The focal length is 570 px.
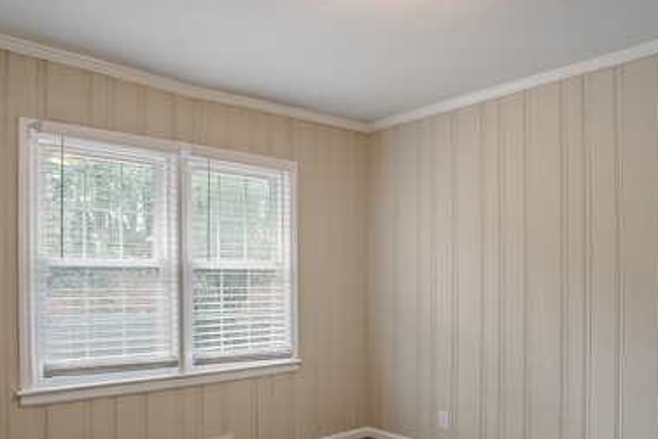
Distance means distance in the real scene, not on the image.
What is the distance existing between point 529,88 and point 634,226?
1.09m

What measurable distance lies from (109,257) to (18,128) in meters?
0.82

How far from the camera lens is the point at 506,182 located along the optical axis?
382cm

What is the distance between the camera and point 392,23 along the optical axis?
2.96 meters

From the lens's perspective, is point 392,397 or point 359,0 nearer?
point 359,0

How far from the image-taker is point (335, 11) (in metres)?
2.83

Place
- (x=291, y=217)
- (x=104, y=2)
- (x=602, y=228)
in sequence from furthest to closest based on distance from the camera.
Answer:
(x=291, y=217) → (x=602, y=228) → (x=104, y=2)

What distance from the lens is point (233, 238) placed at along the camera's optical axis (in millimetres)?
3879

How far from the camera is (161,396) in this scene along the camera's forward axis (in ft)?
11.1

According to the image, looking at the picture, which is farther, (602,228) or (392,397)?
(392,397)

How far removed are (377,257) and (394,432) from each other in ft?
4.55

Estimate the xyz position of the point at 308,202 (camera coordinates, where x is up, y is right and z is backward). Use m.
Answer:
(0.12, -0.15, -4.35)

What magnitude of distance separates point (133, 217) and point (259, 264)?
3.16ft

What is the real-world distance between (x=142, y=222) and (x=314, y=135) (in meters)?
1.57

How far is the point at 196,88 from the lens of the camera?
3797mm

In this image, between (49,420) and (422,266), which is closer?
(49,420)

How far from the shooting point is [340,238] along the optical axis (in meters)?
4.54

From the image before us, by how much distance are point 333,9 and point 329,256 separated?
2.07m

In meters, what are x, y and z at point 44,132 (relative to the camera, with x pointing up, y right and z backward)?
(0.46, -1.52, -3.10)

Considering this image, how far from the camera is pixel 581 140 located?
348 centimetres

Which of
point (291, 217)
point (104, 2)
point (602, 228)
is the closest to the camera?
point (104, 2)

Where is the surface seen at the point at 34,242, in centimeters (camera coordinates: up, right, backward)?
(-13, -157, -302)

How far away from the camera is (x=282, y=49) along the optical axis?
3.27 m
